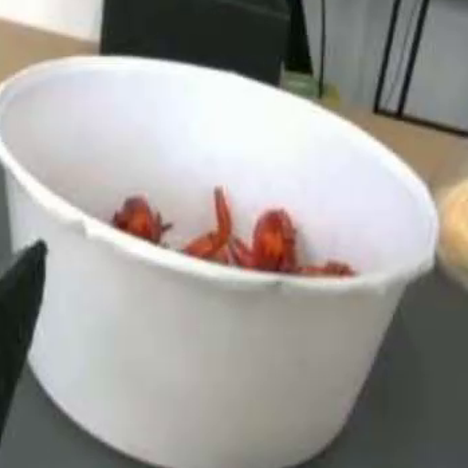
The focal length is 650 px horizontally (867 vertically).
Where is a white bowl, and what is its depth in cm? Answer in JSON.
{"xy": [209, 370], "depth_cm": 25.9}
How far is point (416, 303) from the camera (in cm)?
47.0
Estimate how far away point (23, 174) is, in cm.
25.5
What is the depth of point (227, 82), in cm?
43.0
